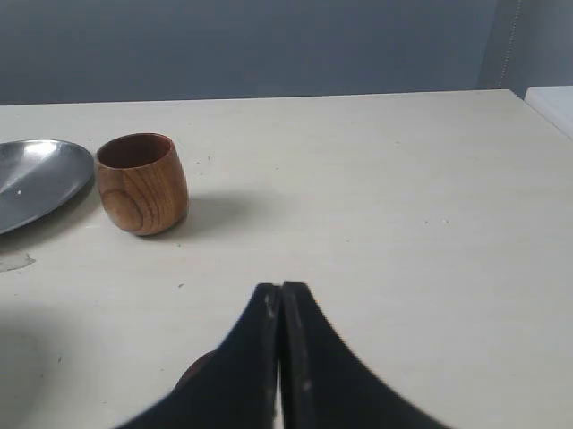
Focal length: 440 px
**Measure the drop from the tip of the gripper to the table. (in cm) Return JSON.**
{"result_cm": 16.6}

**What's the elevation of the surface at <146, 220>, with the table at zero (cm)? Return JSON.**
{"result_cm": 2.7}

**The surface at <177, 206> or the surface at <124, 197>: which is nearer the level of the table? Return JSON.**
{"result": "surface at <177, 206>"}

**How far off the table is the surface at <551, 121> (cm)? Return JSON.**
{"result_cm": 0.0}

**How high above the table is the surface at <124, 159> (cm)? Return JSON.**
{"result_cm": 5.6}

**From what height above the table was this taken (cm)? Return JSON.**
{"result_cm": 26.1}

